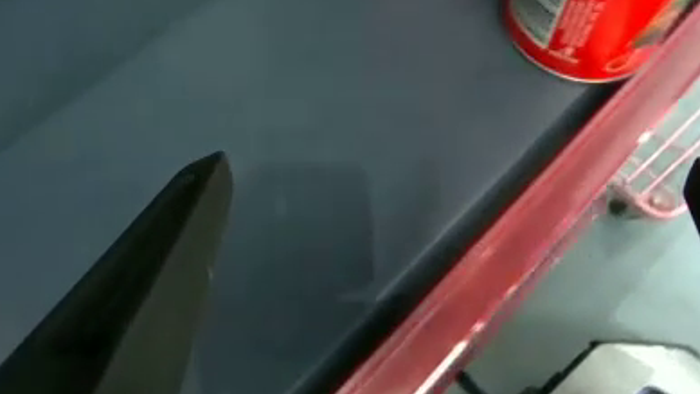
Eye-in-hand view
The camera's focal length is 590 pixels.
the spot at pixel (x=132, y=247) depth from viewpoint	97 millimetres
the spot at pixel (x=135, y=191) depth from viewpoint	211 millimetres
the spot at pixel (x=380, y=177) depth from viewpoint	205 millimetres
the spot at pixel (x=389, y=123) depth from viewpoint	213 millimetres
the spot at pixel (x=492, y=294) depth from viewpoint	207 millimetres
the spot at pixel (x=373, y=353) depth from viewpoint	190 millimetres
